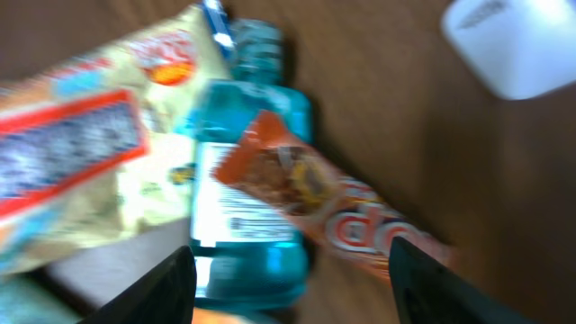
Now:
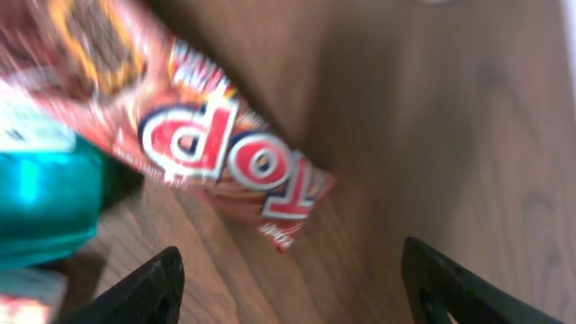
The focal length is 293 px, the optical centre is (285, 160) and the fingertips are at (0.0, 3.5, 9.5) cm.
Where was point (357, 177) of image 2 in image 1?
[480, 249]
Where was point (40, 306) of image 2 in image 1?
out of view
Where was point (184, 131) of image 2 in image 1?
[352, 224]
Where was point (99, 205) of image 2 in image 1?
[304, 274]
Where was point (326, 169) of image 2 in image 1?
[450, 244]
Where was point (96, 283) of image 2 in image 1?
out of view
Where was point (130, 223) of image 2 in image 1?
[314, 289]
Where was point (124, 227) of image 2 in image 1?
[310, 292]
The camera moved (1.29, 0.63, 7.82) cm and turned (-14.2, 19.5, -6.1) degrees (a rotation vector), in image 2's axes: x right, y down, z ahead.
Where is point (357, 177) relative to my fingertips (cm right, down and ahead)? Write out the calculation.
In image 1: (480, 249)
Lens distortion: small
Without the rotation = (480, 249) rotated by (14.2, -19.5, 6.1) degrees = (349, 178)
Disparity in x = 349 - 357 = -8 px, too small to triangulate
Depth by eye: about 17.8 cm
Right of the camera = (x - centre x) * depth / focal length = (357 - 285) * 17.8 / 293 = 4.4 cm
Down from the camera = (y - centre y) * depth / focal length = (177 - 160) * 17.8 / 293 = 1.0 cm
Offset = (right, down, depth) - fingertips = (4.4, 1.0, 17.8) - (0.0, 3.5, 9.5) = (4.4, -2.5, 8.3) cm
Between the fingers? no
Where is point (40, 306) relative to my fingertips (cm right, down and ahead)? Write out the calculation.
In image 1: out of view, so can't triangulate
Depth by eye: about 11.5 cm
Right of the camera = (x - centre x) * depth / focal length = (40 - 285) * 11.5 / 293 = -9.6 cm
Down from the camera = (y - centre y) * depth / focal length = (306 - 160) * 11.5 / 293 = 5.7 cm
Offset = (right, down, depth) - fingertips = (-9.6, 5.7, 11.5) - (0.0, 3.5, 9.5) = (-9.6, 2.2, 2.0) cm
Between the fingers? no
